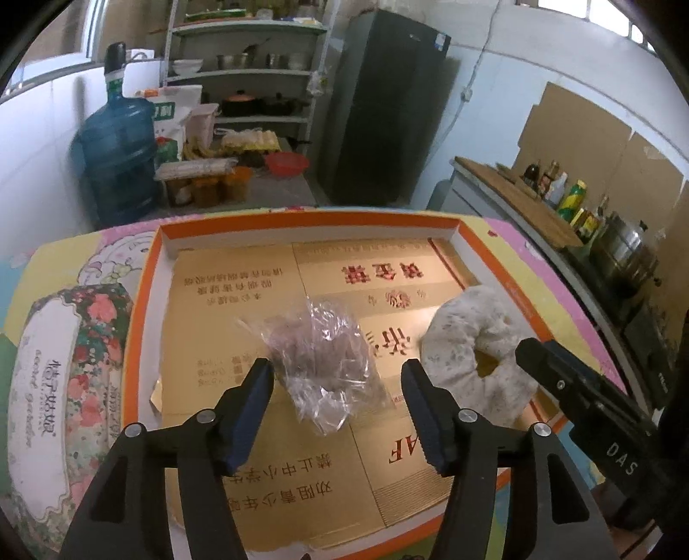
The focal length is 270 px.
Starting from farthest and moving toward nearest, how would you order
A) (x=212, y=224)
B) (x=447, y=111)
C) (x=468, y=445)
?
(x=447, y=111) → (x=212, y=224) → (x=468, y=445)

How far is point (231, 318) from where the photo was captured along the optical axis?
0.544ft

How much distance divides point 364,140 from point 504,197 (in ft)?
3.734

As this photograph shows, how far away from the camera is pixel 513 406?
0.135m

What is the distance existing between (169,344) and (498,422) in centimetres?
21.4

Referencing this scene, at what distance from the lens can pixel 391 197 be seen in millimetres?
2019

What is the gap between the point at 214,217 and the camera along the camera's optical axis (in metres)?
0.186

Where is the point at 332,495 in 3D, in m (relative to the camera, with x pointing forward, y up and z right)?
(0.107, -0.101, -0.004)

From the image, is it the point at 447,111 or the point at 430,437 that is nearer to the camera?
the point at 430,437

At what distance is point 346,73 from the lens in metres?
1.313

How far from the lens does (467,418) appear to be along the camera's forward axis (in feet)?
0.237

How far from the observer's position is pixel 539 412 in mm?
156

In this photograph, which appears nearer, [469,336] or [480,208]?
[469,336]

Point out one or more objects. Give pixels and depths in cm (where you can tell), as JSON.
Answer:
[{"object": "orange-rimmed tray", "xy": [142, 301], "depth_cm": 12.9}, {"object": "clear plastic bag", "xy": [323, 357]}, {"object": "ring", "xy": [473, 344]}]

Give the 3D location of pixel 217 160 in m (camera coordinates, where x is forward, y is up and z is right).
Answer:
(0.704, 0.428, -0.388)

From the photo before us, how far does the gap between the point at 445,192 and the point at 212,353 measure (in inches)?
52.39

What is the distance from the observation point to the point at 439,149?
5.476 feet

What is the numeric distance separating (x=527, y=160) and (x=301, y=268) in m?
1.499
